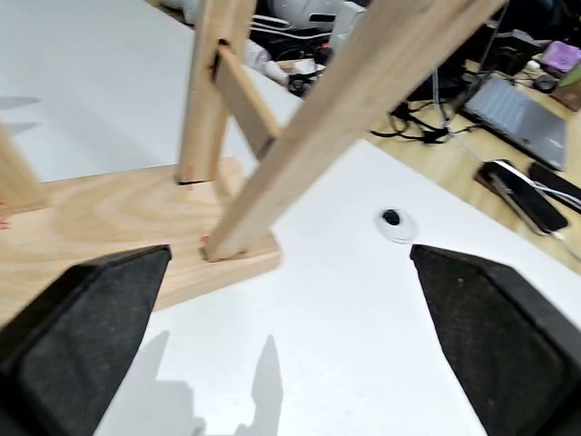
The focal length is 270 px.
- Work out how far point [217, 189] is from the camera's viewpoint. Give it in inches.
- Around 10.5 in.
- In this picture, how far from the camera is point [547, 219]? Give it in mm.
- I'd say 431 mm.
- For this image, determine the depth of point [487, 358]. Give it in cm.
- Point [487, 358] sits about 6.1 cm away.
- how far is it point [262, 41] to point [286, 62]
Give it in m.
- Around 0.057 m.
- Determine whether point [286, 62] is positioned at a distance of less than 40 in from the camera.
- yes
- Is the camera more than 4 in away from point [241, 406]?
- yes
